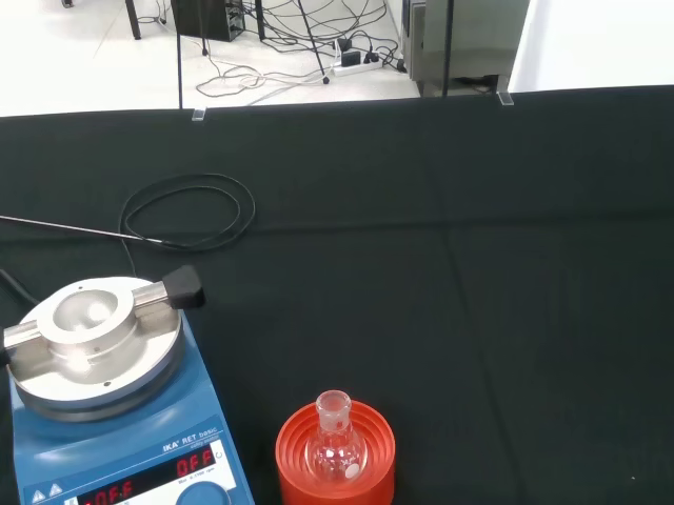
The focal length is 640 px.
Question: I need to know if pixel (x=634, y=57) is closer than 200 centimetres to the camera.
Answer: yes

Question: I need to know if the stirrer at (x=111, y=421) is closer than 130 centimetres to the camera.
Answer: yes

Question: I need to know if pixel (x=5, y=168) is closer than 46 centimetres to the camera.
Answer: no

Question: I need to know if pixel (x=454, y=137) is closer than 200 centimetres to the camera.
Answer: yes

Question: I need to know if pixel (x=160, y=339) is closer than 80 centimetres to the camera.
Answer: yes

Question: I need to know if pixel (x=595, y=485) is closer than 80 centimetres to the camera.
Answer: yes

